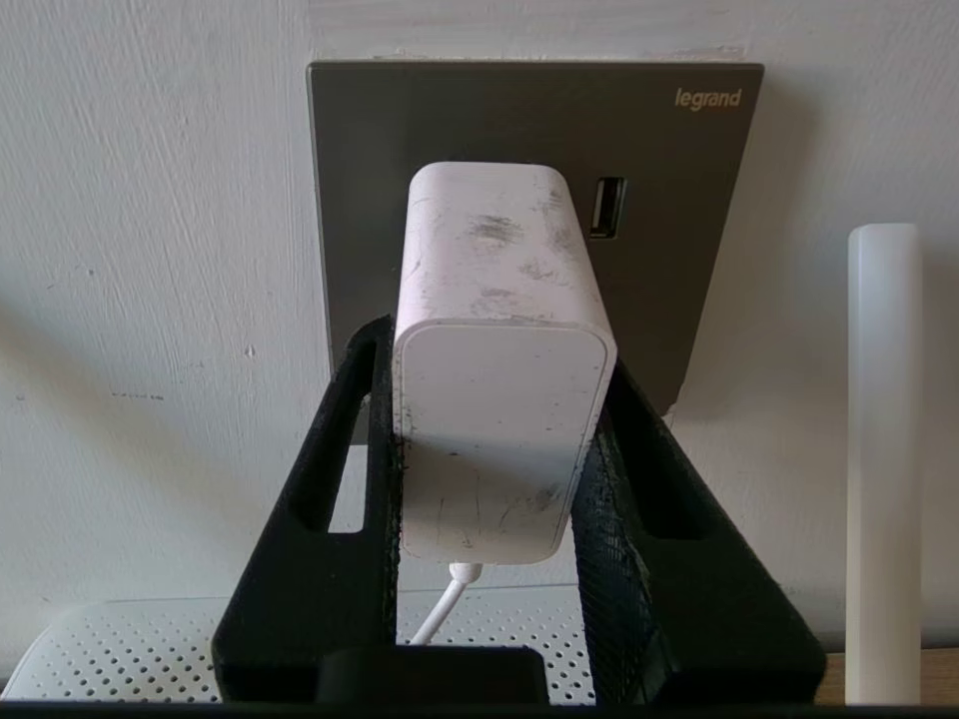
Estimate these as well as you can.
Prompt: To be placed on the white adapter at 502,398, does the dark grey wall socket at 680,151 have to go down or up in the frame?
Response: down

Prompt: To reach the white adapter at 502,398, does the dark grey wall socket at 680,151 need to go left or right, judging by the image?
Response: left

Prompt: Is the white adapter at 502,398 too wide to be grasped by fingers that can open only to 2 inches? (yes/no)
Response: no

